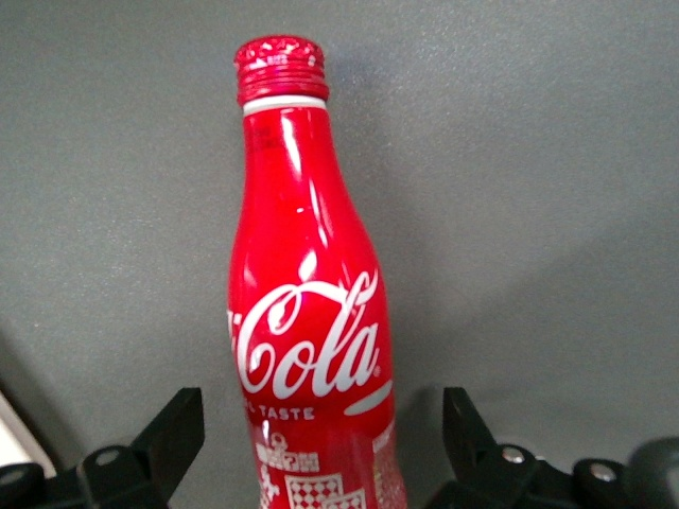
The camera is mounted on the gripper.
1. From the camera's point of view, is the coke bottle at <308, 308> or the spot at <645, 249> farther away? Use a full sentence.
Between the spot at <645, 249> and the coke bottle at <308, 308>, the more distant from the lens is the spot at <645, 249>.
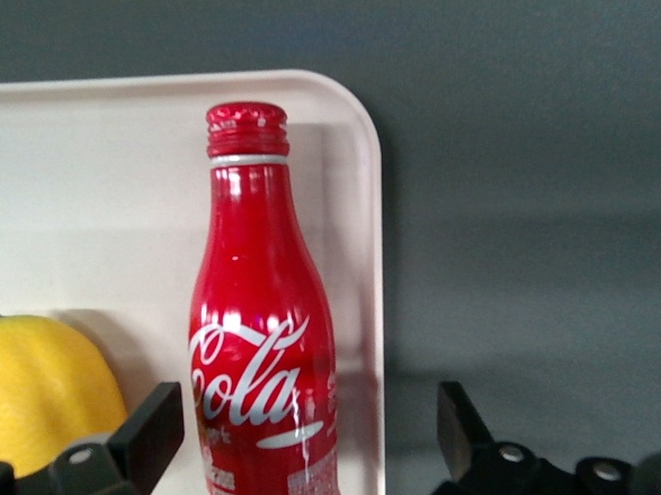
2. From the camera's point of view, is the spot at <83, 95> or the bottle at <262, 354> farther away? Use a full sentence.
Between the bottle at <262, 354> and the spot at <83, 95>, the more distant from the lens is the spot at <83, 95>.
